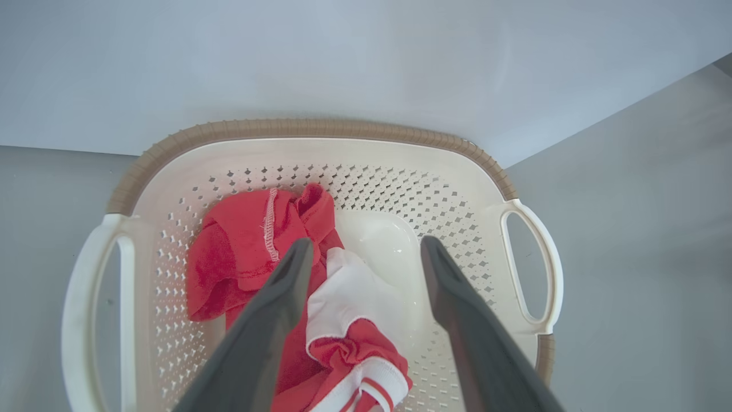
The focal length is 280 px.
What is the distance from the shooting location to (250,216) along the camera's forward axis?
209mm

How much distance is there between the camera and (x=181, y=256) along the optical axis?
7.72 inches

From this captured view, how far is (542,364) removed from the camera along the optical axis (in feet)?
0.68

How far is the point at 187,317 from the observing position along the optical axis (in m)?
0.20

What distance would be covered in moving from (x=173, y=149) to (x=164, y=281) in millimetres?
83

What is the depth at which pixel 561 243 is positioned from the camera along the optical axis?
525 millimetres

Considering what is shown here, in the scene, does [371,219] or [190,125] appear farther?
[371,219]

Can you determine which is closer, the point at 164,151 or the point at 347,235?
the point at 164,151

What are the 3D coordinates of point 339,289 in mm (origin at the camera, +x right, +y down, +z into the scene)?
(-21, 59, 232)

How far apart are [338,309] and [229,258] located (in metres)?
0.09

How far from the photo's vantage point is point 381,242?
11.61 inches

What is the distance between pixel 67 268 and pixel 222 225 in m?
0.12

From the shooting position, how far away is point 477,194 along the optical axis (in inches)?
9.39

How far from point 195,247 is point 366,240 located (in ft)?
0.50

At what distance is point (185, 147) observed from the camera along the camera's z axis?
0.16 metres

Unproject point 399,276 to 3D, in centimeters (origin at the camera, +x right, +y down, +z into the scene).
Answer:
(3.7, 6.2, 30.2)

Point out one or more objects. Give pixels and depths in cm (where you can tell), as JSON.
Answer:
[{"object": "basket", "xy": [309, 127]}, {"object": "clothes", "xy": [246, 240], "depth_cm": 20.6}]
